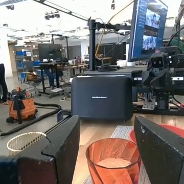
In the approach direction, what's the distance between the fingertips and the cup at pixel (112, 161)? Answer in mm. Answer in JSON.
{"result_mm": 144}
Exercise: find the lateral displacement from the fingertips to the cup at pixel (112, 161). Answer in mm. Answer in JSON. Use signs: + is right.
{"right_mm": 26}
